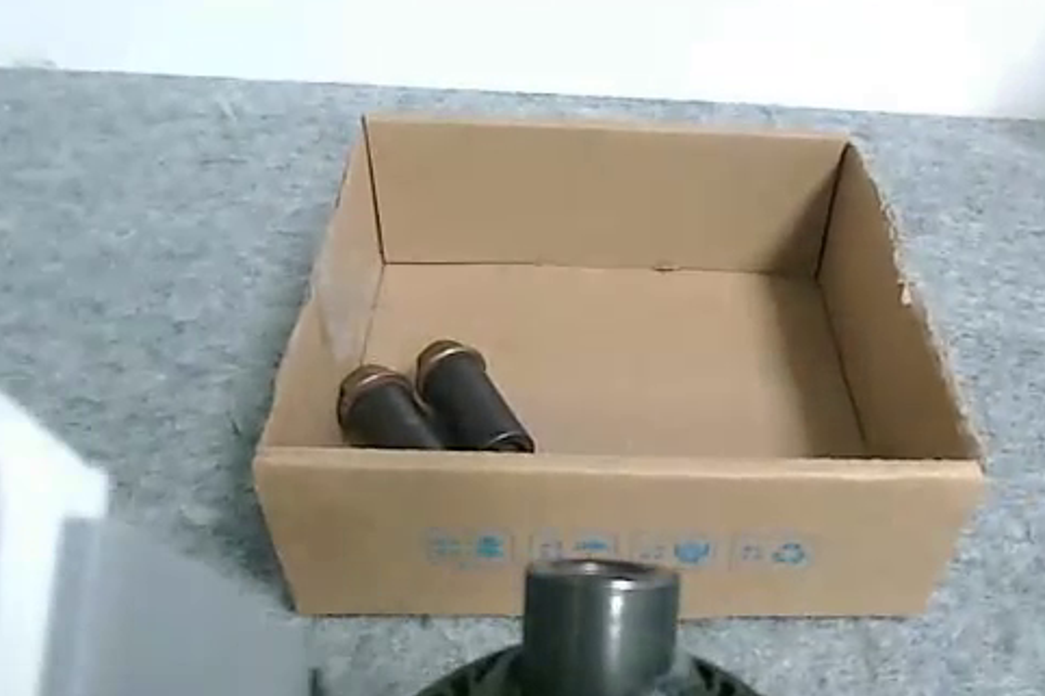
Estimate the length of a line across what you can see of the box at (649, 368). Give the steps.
Actual size ~ 15.3 cm
Endpoints: (281, 364), (947, 372)
Size in the image = sqrt((947 - 281)**2 + (372 - 364)**2) = 666 px
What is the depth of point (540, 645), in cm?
11.2
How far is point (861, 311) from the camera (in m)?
0.291
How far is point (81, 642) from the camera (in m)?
0.103
